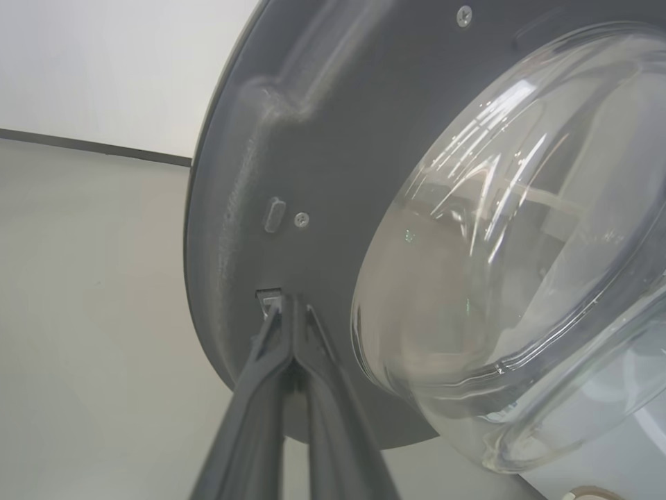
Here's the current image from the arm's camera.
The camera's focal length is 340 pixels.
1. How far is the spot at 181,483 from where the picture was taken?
Roughly 44.0 centimetres from the viewpoint.
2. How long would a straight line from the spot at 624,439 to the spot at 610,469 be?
About 5.1 centimetres apart.
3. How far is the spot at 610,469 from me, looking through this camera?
Around 47.4 centimetres.
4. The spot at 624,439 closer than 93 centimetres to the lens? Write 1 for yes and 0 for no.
1
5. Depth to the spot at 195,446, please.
It's roughly 48.0 centimetres from the lens.
